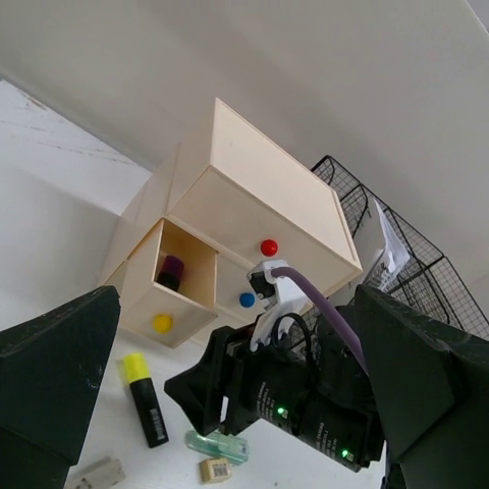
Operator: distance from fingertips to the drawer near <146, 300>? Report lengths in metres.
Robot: 0.233 m
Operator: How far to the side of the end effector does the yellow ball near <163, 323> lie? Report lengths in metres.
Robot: left by 0.076 m
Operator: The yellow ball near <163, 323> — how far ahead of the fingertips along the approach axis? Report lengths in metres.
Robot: 0.104 m
